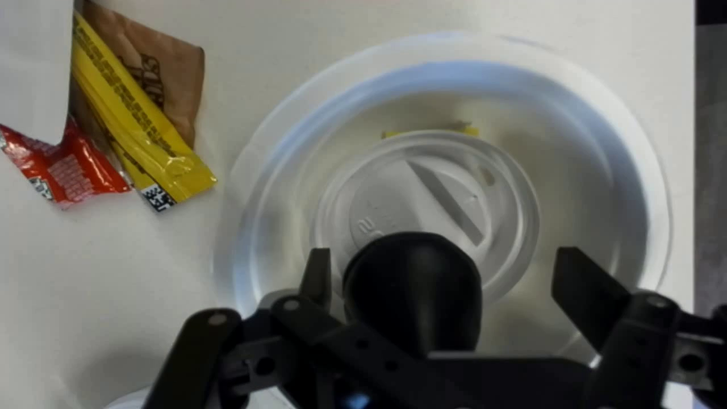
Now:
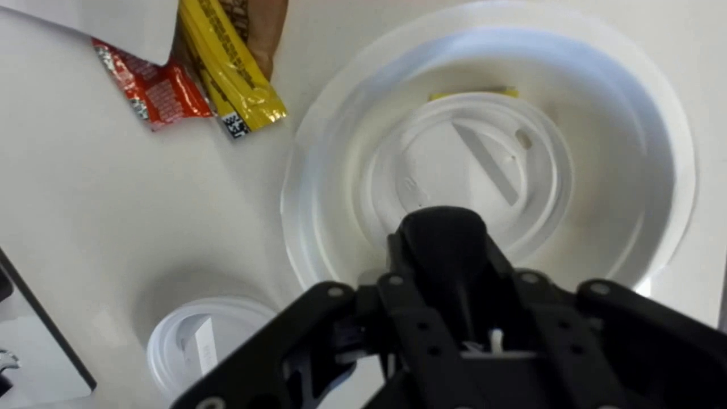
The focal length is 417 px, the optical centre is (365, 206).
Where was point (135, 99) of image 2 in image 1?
[35, 178]
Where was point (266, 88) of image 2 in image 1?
[189, 156]
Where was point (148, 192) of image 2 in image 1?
[63, 277]
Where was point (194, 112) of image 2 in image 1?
[107, 188]
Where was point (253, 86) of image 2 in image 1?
[174, 155]
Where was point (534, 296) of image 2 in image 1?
on the gripper
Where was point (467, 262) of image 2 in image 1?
moved
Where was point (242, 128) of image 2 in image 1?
[166, 200]
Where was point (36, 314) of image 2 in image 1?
out of view
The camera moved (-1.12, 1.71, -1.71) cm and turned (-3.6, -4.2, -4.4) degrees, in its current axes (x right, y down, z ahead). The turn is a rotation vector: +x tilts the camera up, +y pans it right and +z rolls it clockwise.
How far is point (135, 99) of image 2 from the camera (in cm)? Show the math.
Same point in image 1: (35, 178)
Lens distortion: small
With the camera's turn undone = (35, 178) rotated by (3.6, 4.2, 4.4) degrees = (84, 131)
Shift in x = 84 − 135 = -51 px
Pixels from centre = 84 − 365 = -281 px
Depth = (focal length × move right − pixels from centre × move ahead) ÷ shift = (417 × (-1.12) − (-281) × (-1.71)) ÷ (-51) = (-467.04 − 480.51) ÷ (-51) = -947.55 ÷ (-51) = 18.6 cm
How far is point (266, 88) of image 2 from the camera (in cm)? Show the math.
Same point in image 1: (189, 156)
Lens distortion: small
With the camera's turn undone = (189, 156) rotated by (3.6, 4.2, 4.4) degrees = (228, 119)
Shift in x = 228 − 266 = -38 px
Pixels from centre = 228 − 365 = -137 px
Depth = (focal length × move right − pixels from centre × move ahead) ÷ shift = (417 × (-1.12) − (-137) × (-1.71)) ÷ (-38) = (-467.04 − 234.27) ÷ (-38) = -701.31 ÷ (-38) = 18.5 cm
